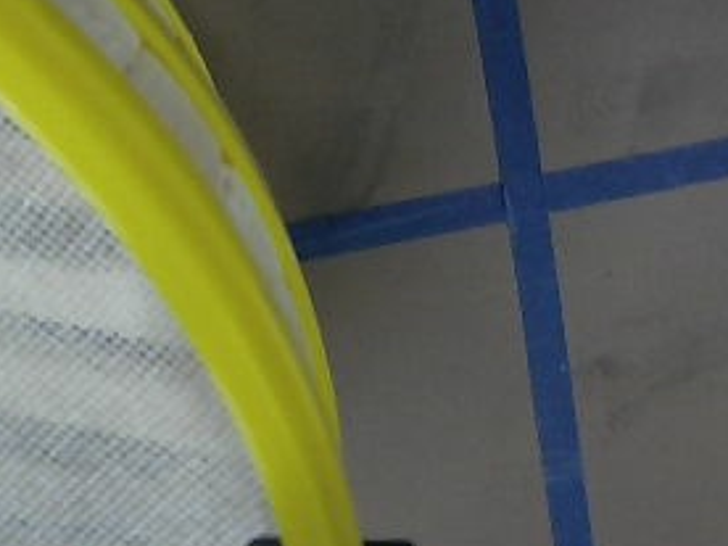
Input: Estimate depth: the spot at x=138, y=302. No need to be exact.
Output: 0.15m
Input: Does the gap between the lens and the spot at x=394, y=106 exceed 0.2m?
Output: yes
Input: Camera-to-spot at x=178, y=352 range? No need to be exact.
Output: 0.15m
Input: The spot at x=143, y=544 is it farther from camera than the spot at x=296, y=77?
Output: no
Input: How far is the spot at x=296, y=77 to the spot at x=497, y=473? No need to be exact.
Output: 0.11m
